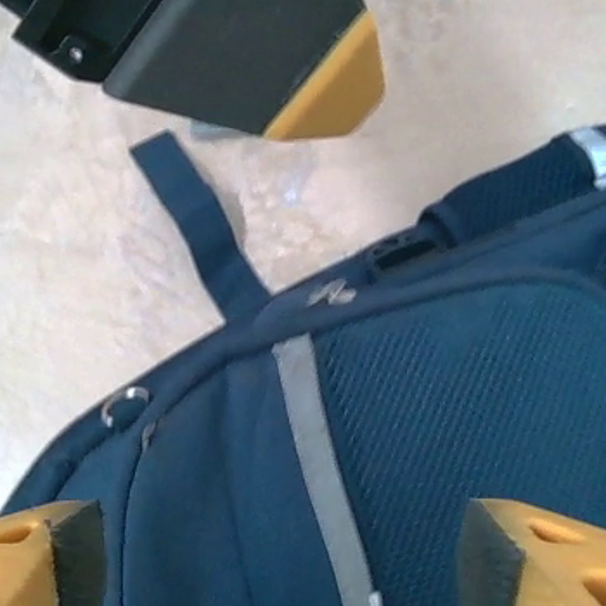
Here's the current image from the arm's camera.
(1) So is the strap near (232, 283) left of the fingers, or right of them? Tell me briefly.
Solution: Left!
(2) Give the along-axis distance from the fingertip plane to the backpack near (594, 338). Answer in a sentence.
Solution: It's 10.3cm.
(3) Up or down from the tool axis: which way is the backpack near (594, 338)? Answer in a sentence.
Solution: It's down.
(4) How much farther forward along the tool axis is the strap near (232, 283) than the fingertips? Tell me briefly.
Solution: About 21.6cm.
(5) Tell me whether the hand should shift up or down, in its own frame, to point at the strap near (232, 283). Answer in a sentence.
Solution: Move the gripper down.
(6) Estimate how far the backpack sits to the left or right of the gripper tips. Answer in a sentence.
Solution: It's 9.0cm right.
